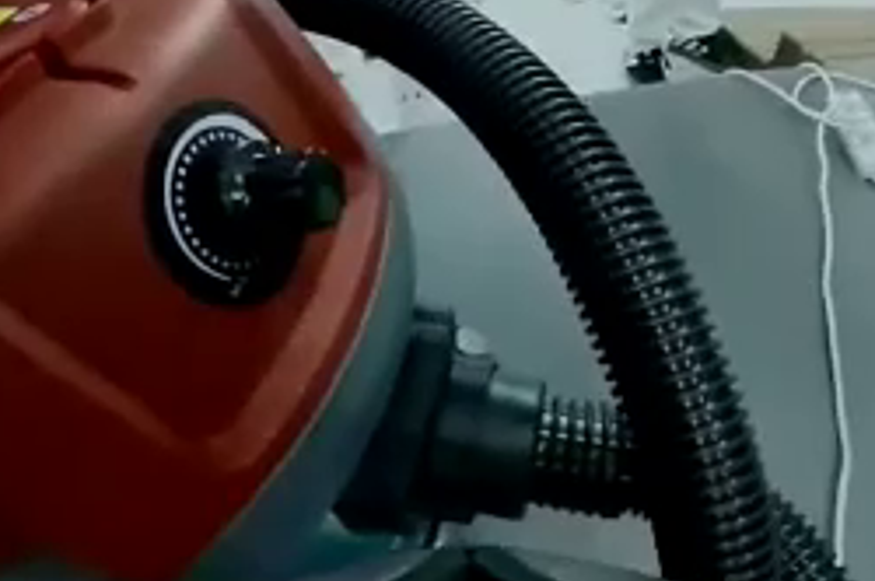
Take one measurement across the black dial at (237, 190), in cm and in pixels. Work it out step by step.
Real span ≈ 3.7 cm
Opposite edges: (170, 272), (276, 145)
Span in pixels = √((276 - 170)² + (272 - 145)²) = 165 px
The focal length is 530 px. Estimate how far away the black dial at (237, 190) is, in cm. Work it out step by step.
Distance from the camera = focal length · real span / span in pixels = 530 · 3.7 / 165 = 11.9 cm
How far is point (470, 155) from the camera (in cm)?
73.6
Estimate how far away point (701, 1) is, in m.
1.351
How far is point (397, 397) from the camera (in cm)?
18.3
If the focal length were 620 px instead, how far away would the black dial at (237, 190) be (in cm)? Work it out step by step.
Distance from the camera = focal length · real span / span in pixels = 620 · 3.7 / 165 = 13.9 cm
